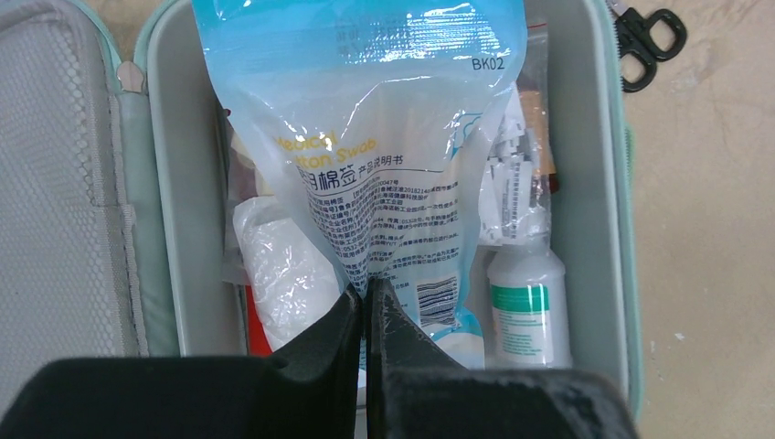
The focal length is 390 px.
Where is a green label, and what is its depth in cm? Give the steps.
Position in the image: (512, 299)
Endpoints: (492, 299), (548, 299)
Span in pixels = 548 - 492 = 56 px
Real span ~ 3.2 cm
Distance = focal length * real span / span in pixels = 390 * 3.2 / 56 = 22.3 cm
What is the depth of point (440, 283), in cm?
15.5
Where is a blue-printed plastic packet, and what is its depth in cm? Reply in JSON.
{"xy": [364, 84], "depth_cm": 10.5}
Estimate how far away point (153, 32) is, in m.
0.175
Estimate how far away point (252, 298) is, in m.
0.242
